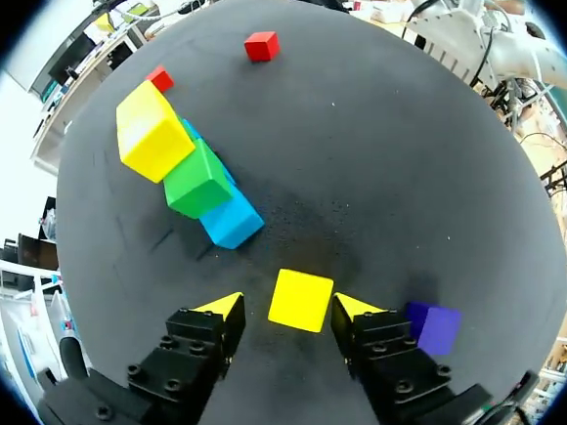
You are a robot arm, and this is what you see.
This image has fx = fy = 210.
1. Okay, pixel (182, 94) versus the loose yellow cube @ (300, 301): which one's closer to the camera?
the loose yellow cube @ (300, 301)
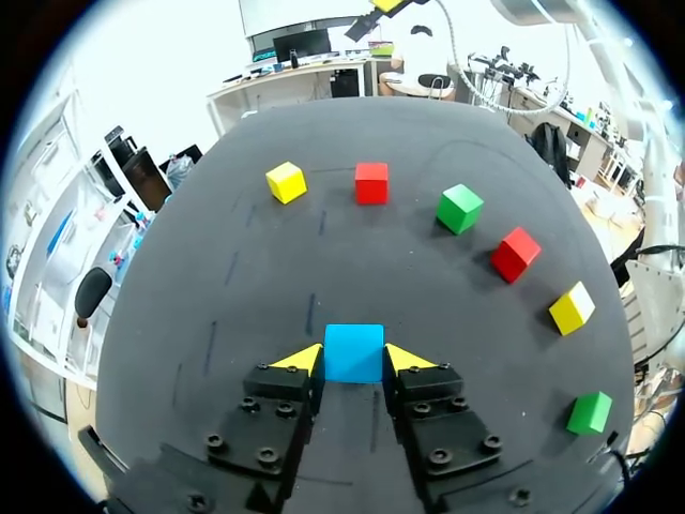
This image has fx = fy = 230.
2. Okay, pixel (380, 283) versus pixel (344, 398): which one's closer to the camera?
pixel (344, 398)
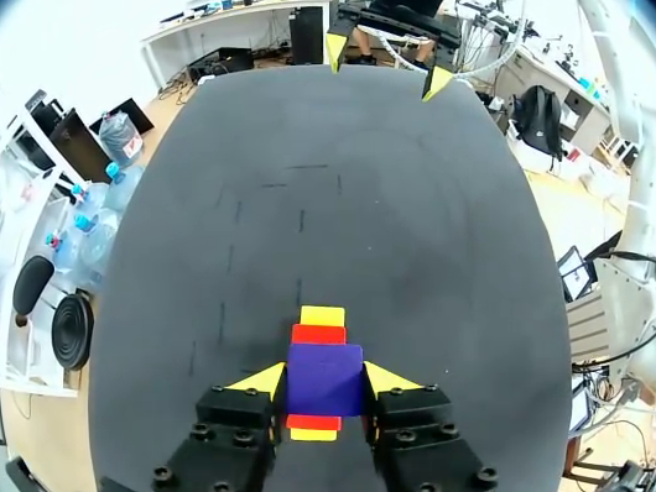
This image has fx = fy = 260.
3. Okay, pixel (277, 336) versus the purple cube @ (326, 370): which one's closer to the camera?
the purple cube @ (326, 370)
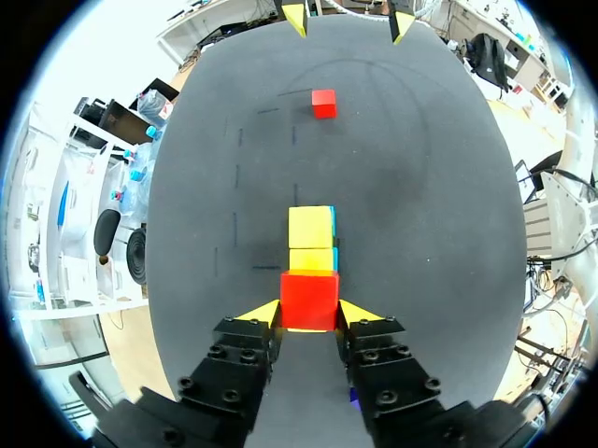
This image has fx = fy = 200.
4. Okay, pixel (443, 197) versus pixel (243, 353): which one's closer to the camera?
pixel (243, 353)
